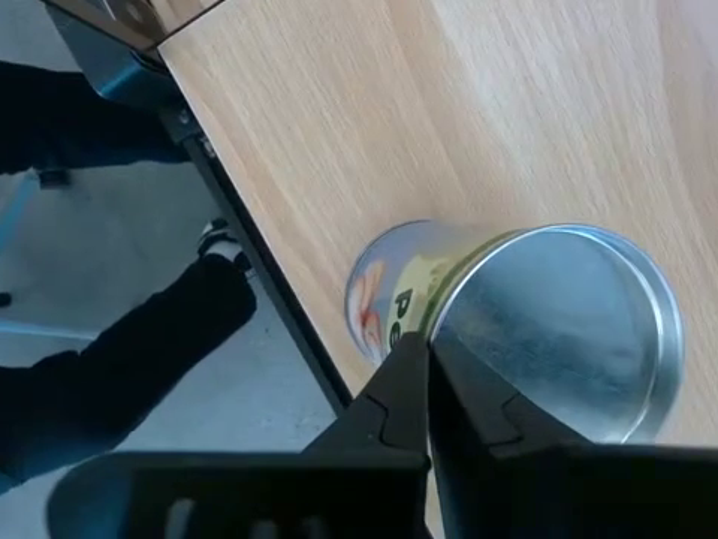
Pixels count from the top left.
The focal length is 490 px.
The z-distance from the camera to the peach can seen at <546, 330> is 13.3 cm.
The distance between the lens and the point at <527, 352> is 13.3 cm.
From the viewpoint of this photo, the point at <549, 72> is 18.6 cm away.
The additional distance from the camera to the point at <208, 399>, beyond the point at <329, 134>, is 85.1 cm.
When the point at <636, 390> and the point at <246, 108> are compared by distance to the camera, the closer is the point at <636, 390>.
From the viewpoint of this photo, the point at <350, 141> is 19.9 cm away.
As the crow flies, the point at <527, 352> to the peach can seen at <546, 330> is 0.8 cm.
The 3D distance between the point at <636, 390> and the point at <350, 141> comes to 13.5 cm.
